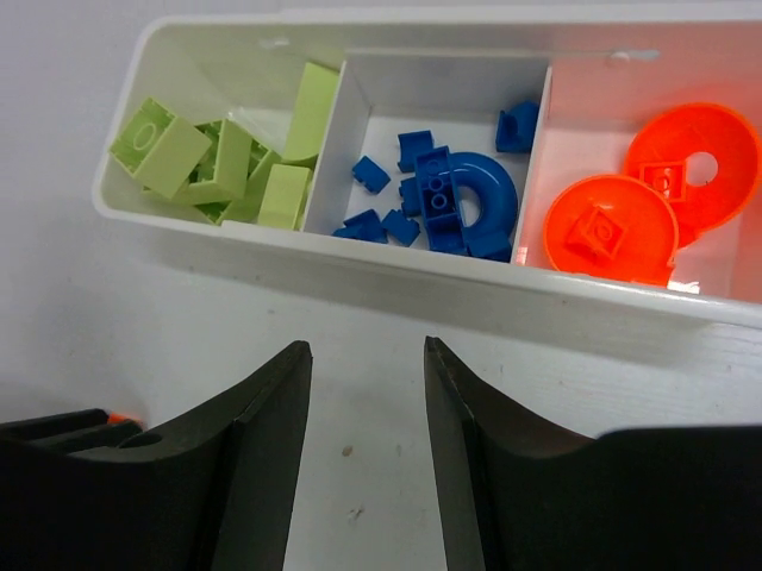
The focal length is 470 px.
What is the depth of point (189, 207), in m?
0.232
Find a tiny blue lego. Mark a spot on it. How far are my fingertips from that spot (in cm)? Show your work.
Where the fingertips would meet: pixel (366, 349), depth ≈ 14.9 cm
Tiny blue lego: pixel (517, 124), depth ≈ 19.8 cm
Forward = object depth - fingertip depth = 19.8 - 14.9 = 4.9 cm
Right of the fingertips ≈ 6.2 cm
Down from the fingertips ≈ -8.9 cm
Distance = √(forward² + right² + down²) = √(4.9² + 6.2² + (-8.9)²) = 11.9 cm
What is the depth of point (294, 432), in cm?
11.4
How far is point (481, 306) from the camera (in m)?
0.209
